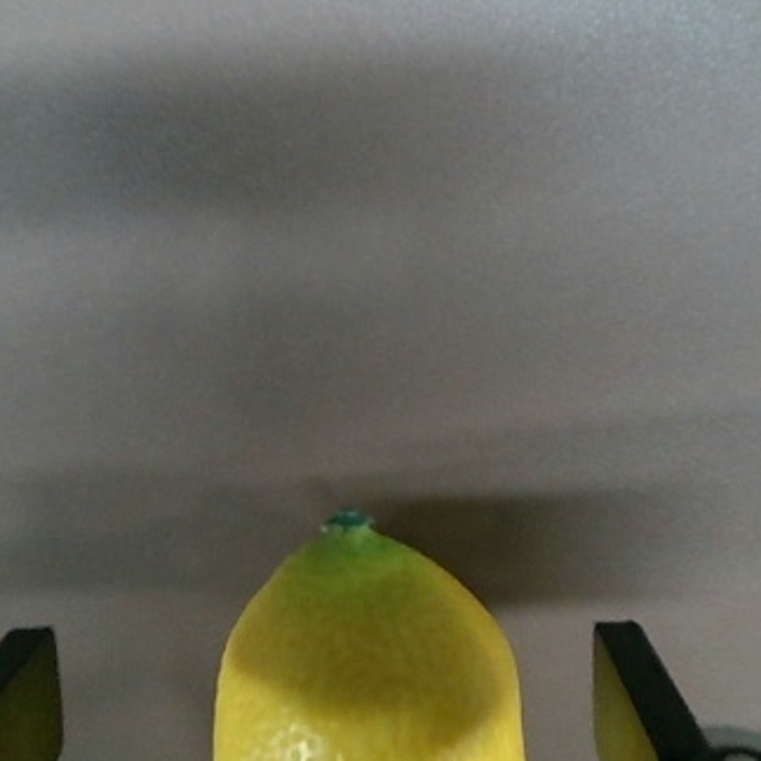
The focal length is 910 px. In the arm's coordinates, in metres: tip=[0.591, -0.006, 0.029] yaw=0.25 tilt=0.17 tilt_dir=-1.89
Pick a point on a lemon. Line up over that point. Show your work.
Lemon: pixel (372, 717)
Spot straight below the gripper: (328, 637)
Gap right in the picture ≈ 0.010 m
Gap up in the picture ≈ 0.004 m
Picture right, in the arm's axes = (cos(yaw), sin(yaw)) = (cos(0.25), sin(0.25)) = (0.969, 0.247)
Picture up, in the arm's axes = (-sin(yaw), cos(yaw)) = (-0.247, 0.969)
Move = gap right × picture right + gap up × picture up = 0.010 × (0.969, 0.247) + 0.004 × (-0.247, 0.969) = (0.009, 0.006) m
Target = tip + move = (0.591, -0.006) + (0.009, 0.006) = (0.600, 0.000) m
Length of the move = √(0.009² + 0.006²) = 0.011 m
Lined up before the move (within 0.02 m)? 0.011 < 0.02, so yes
